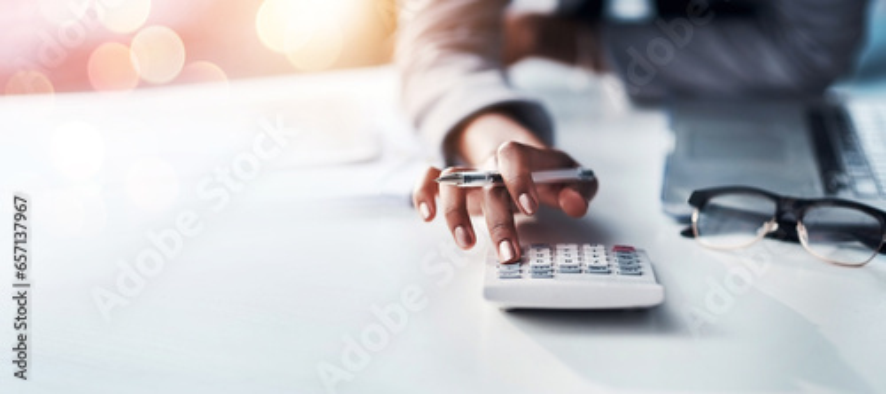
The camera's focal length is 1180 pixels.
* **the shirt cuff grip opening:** 0.10 metres
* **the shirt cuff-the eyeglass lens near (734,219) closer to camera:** The eyeglass lens
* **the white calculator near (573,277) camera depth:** 0.73 metres
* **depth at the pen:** 0.84 metres
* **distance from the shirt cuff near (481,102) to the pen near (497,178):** 0.16 metres
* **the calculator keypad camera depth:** 0.76 metres
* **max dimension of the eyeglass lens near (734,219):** 0.06 metres
